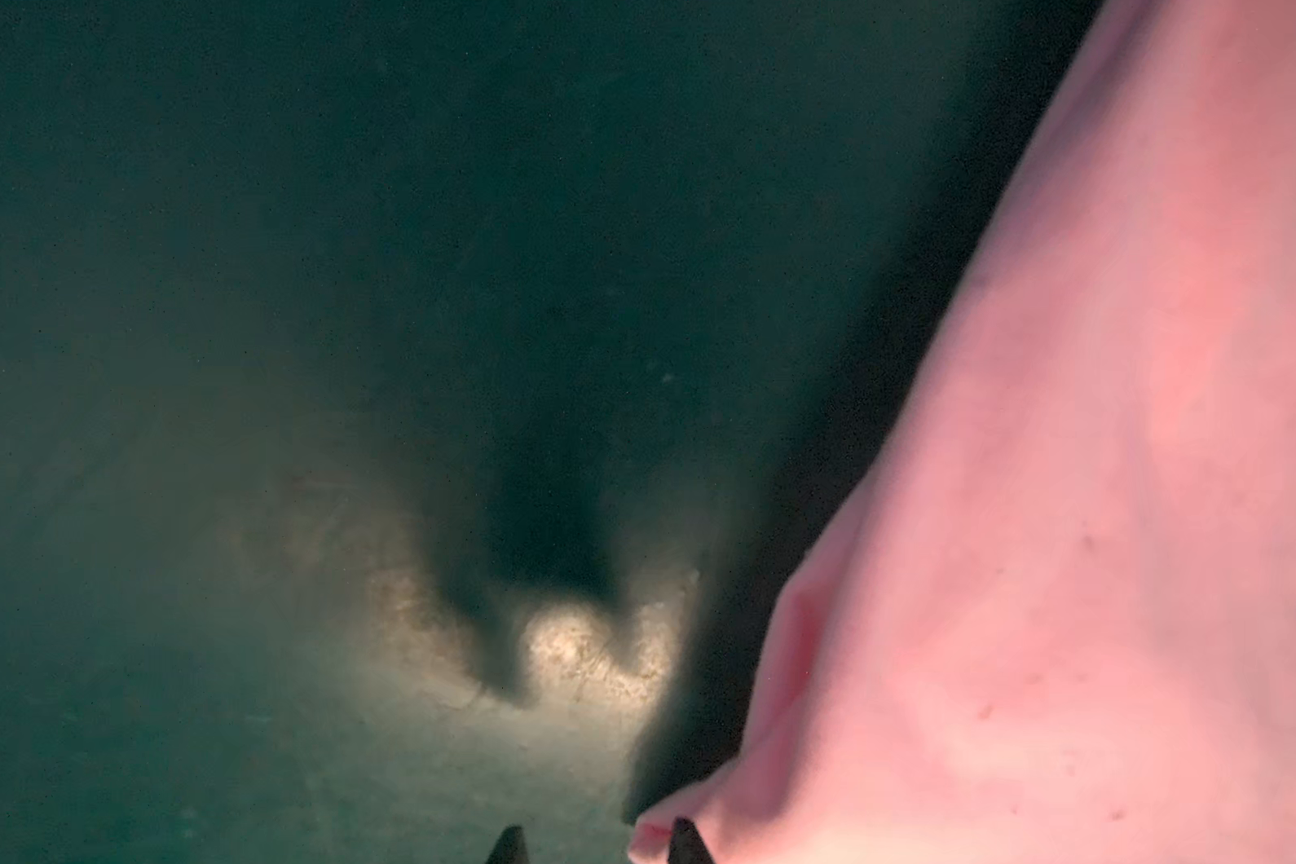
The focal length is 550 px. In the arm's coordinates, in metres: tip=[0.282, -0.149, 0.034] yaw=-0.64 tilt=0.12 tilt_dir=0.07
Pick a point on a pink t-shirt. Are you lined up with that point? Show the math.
Pink t-shirt: at (1064, 756)
Where the gripper would land: (583, 705)
Offset right in the picture ≈ 0.093 m
Offset up in the picture ≈ -0.002 m
Picture right, in the arm's axes = (cos(yaw), sin(yaw)) = (cos(-0.64), sin(-0.64)) = (0.802, -0.597)
Picture up, in the arm's axes = (-sin(yaw), cos(yaw)) = (0.597, 0.802)
Move = offset right × picture right + offset up × picture up = 0.093 × (0.802, -0.597) + (-0.002) × (0.597, 0.802) = (0.073, -0.057) m
Target = tip + move = (0.282, -0.149) + (0.073, -0.057) = (0.355, -0.206) m
Distance to move = √(0.073² + (-0.057)²) = 0.093 m
Lined up (within 0.02 m)? 0.093 ≥ 0.02, so no
